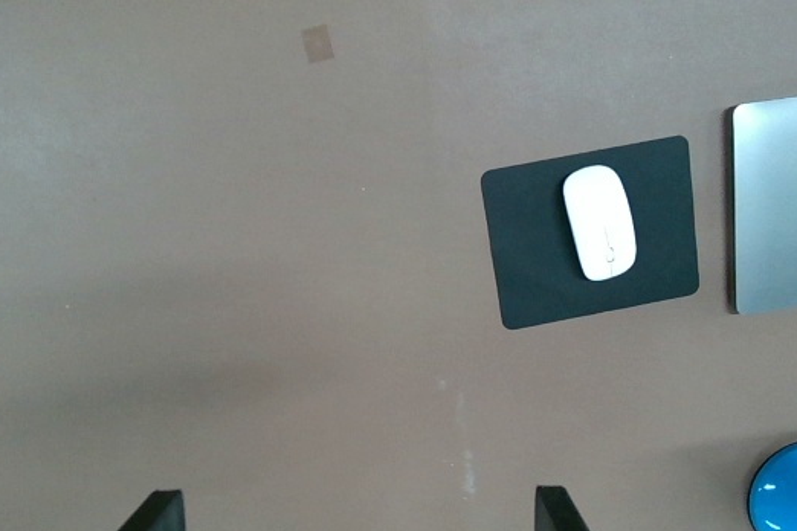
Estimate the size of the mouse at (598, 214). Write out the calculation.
Actual span ~ 11.1 cm
Edge pixels: (587, 166), (614, 277)
Apparent span = sqrt((614 - 587)**2 + (277 - 166)**2) = 114 px
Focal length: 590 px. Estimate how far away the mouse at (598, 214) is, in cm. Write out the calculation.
Distance = focal length * actual span / apparent span = 590 * 11.1 / 114 = 57.4 cm
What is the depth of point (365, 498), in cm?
63.1
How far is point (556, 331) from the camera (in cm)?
60.5
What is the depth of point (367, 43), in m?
0.54
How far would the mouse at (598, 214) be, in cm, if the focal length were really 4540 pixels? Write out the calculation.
Distance = focal length * actual span / apparent span = 4540 * 11.1 / 114 = 442.1 cm
